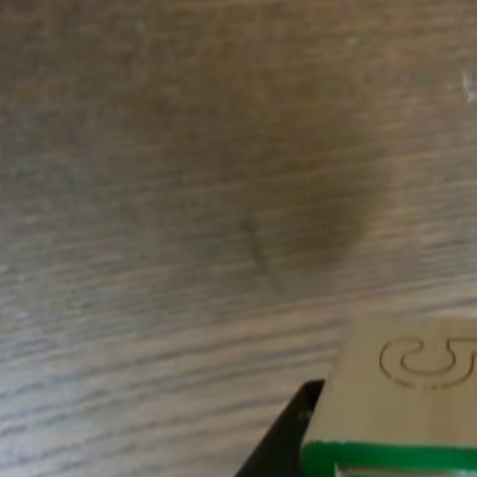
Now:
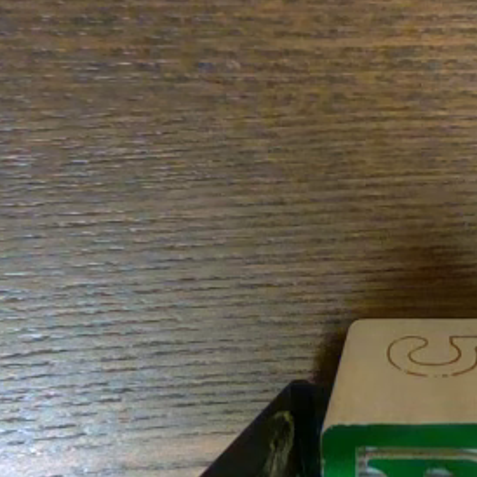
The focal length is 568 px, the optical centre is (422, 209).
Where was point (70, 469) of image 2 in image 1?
[48, 376]
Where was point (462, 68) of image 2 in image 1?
[325, 15]
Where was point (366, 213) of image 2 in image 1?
[265, 137]
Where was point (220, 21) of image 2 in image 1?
out of view
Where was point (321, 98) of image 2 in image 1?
[216, 48]
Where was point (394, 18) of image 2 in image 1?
out of view
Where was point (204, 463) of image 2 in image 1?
[161, 357]
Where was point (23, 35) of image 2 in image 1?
out of view
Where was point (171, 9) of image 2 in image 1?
out of view
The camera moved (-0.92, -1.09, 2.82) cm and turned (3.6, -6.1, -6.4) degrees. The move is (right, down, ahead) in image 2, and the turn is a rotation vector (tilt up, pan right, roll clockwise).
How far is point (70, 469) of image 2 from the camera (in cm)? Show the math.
Same point in image 1: (48, 376)
Lens distortion: too large to triangulate
Estimated depth ≈ 10.3 cm
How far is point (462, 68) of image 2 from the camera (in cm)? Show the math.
Same point in image 1: (325, 15)
Lens distortion: small
Corrected for the turn = (325, 15) rotated by (-3.6, 6.1, 6.4) degrees = (407, 50)
Disparity in x = 407 - 462 = -55 px
Pixels from centre = 407 - 422 = -15 px
Depth = (focal length × move right - pixels from centre × move ahead) / disparity = (568 × (-0.92) - (-15) × 2.82) / (-55) = (-522.56 - (-42.3)) / (-55) = -480.26 / (-55) = 8.7 cm
